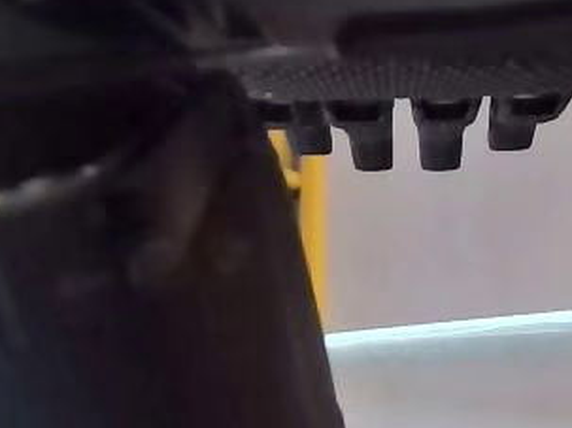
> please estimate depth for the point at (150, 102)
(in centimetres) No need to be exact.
Close to 5 cm.
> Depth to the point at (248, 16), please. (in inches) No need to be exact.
That's 3 in.
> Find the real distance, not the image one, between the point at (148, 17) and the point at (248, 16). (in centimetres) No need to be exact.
It's about 1 cm.
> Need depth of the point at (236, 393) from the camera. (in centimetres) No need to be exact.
Approximately 6 cm.
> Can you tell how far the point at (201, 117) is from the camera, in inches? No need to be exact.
That's 2 in.
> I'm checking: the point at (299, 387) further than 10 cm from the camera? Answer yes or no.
No.
